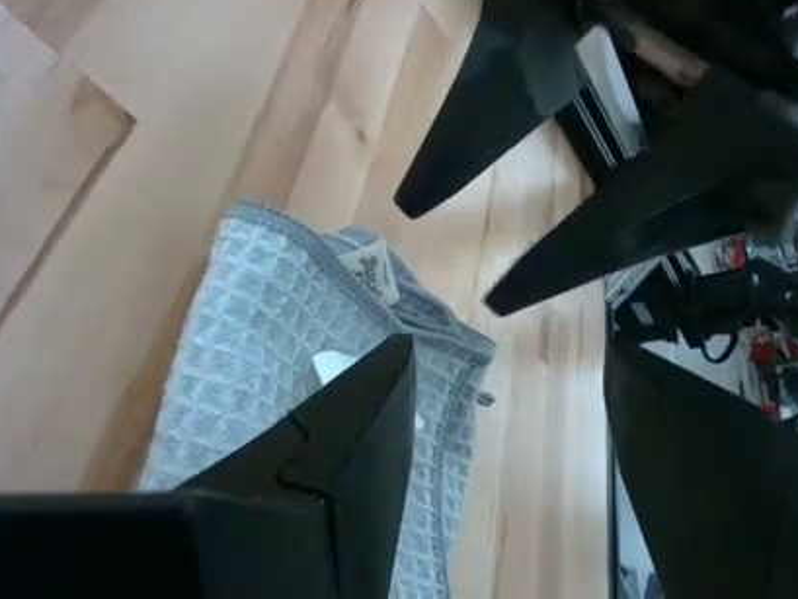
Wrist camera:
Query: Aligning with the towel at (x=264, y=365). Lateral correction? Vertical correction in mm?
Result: Left: 57 millimetres / down: 24 millimetres
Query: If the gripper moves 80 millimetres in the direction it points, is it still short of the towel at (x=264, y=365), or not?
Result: No
